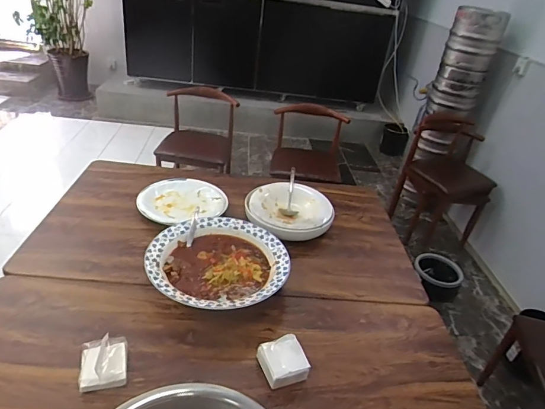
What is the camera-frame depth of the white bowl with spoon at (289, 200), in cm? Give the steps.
Edge pixels: (260, 186), (317, 237)
Physical size across the view: about 26.9 cm
Size in the image = sqrt((317 - 260)^2 + (237 - 186)^2) = 76 px
Focal length: about 390 px
Depth = focal length * physical size / size in the image = 390 * 26.9 / 76 = 138.0 cm
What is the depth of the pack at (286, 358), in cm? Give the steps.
Edge pixels: (275, 339), (292, 384)
Physical size across the view: about 10.7 cm
Size in the image = sqrt((292 - 275)^2 + (384 - 339)^2) = 48 px
Depth = focal length * physical size / size in the image = 390 * 10.7 / 48 = 86.9 cm
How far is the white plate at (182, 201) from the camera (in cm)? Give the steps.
Edge pixels: (138, 210), (225, 193)
Physical size across the view: about 30.9 cm
Size in the image = sqrt((225 - 138)^2 + (210 - 193)^2) = 89 px
Depth = focal length * physical size / size in the image = 390 * 30.9 / 89 = 135.4 cm
